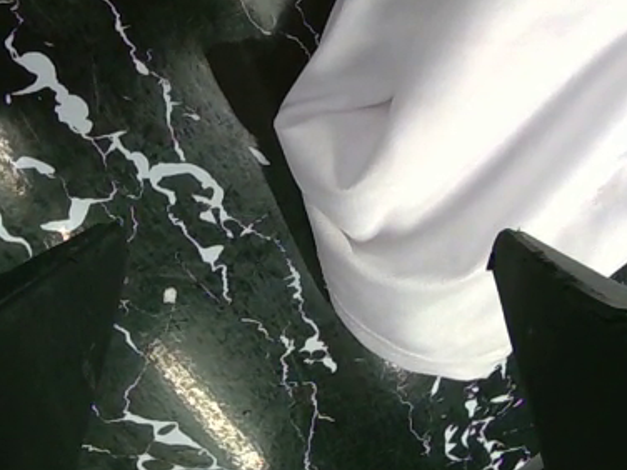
How far forward, along the gripper's axis, is the cloth at column 586, row 37 from the tips of the jaws?
8.4 cm.
What direction, left or right, puts the gripper in line with the cloth at column 586, row 37?
Right.
